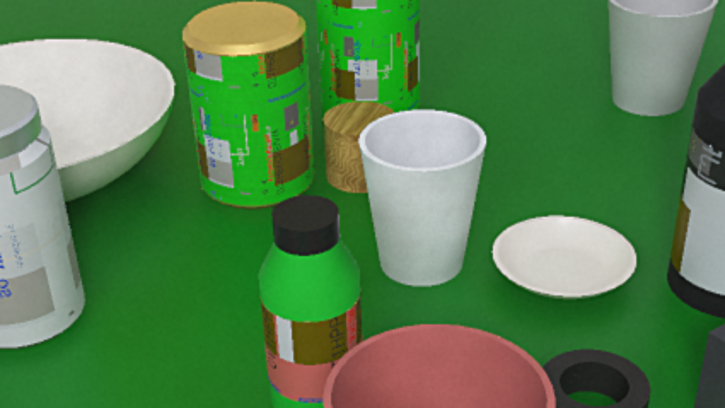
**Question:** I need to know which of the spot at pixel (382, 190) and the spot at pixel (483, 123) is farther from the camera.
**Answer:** The spot at pixel (483, 123).

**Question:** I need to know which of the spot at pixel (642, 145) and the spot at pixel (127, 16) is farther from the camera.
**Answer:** The spot at pixel (127, 16).

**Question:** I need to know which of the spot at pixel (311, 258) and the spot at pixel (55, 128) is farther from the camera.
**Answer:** The spot at pixel (55, 128).

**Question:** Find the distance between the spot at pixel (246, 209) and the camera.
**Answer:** 70.3 cm.

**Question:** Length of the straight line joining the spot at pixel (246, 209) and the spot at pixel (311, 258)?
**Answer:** 21.8 cm.

